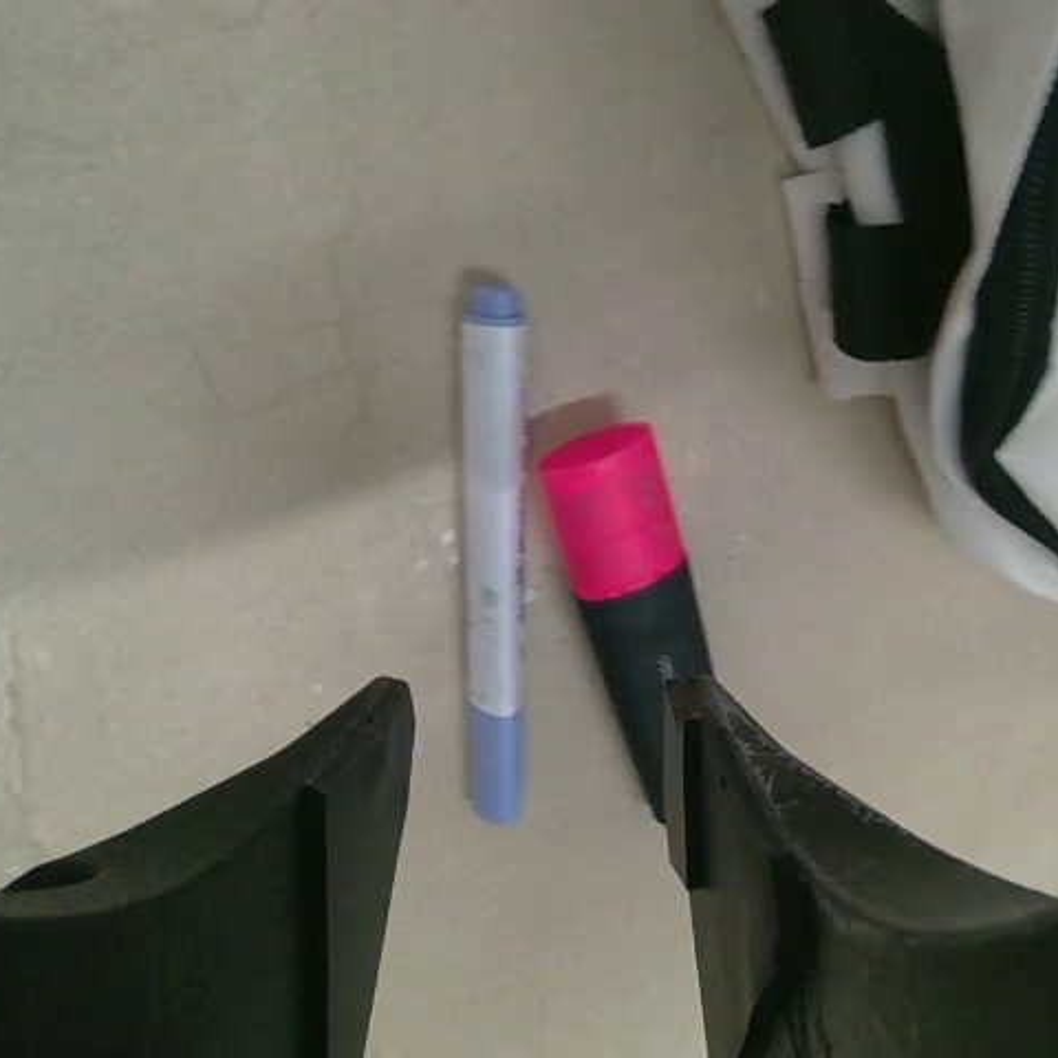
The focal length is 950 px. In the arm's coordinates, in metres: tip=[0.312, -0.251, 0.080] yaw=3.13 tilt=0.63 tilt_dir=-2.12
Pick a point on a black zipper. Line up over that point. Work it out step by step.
Black zipper: pixel (1017, 296)
Going straight down, the gripper lands at: (455, 567)
Offset right in the picture ≈ 0.078 m
Offset up in the picture ≈ 0.061 m
Picture right, in the arm's axes = (cos(yaw), sin(yaw)) = (cos(3.13), sin(3.13)) = (-1.000, 0.012)
Picture up, in the arm's axes = (-sin(yaw), cos(yaw)) = (-0.012, -1.000)
Move = offset right × picture right + offset up × picture up = 0.078 × (-1.000, 0.012) + 0.061 × (-0.012, -1.000) = (-0.079, -0.060) m
New position = tip + move = (0.312, -0.251) + (-0.079, -0.060) = (0.233, -0.311) m
Distance to move = √((-0.079)² + (-0.060)²) = 0.099 m
Already lined up (within 0.02 m)? 0.099 ≥ 0.02, so no
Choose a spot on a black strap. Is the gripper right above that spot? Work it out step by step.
Black strap: pixel (862, 60)
Going straight down, the gripper lands at: (455, 567)
Offset right in the picture ≈ 0.068 m
Offset up in the picture ≈ 0.100 m
Picture right, in the arm's axes = (cos(yaw), sin(yaw)) = (cos(3.13), sin(3.13)) = (-1.000, 0.012)
Picture up, in the arm's axes = (-sin(yaw), cos(yaw)) = (-0.012, -1.000)
Move = offset right × picture right + offset up × picture up = 0.068 × (-1.000, 0.012) + 0.100 × (-0.012, -1.000) = (-0.069, -0.099) m
New position = tip + move = (0.312, -0.251) + (-0.069, -0.099) = (0.243, -0.350) m
Distance to move = √((-0.069)² + (-0.099)²) = 0.121 m
Lined up (within 0.02 m)? 0.121 ≥ 0.02, so no
